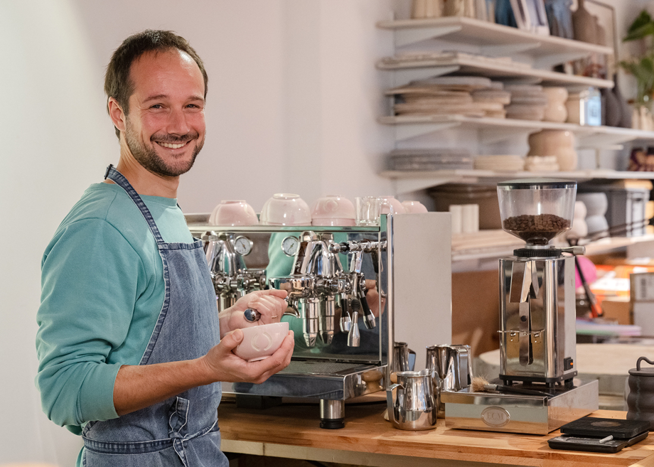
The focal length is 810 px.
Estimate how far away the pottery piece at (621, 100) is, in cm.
533.2
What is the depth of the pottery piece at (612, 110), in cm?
523.4
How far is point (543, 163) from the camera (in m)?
4.20
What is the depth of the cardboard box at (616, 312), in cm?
449.6
